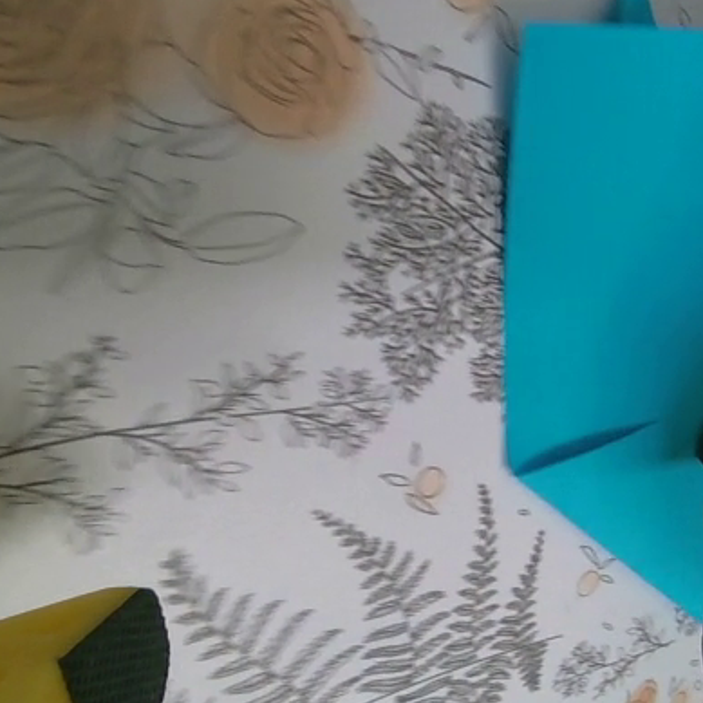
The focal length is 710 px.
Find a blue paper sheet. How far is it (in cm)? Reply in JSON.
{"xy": [653, 138], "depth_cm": 16.4}
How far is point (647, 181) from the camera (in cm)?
16.7
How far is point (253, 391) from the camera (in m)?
0.126
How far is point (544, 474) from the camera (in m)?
0.177
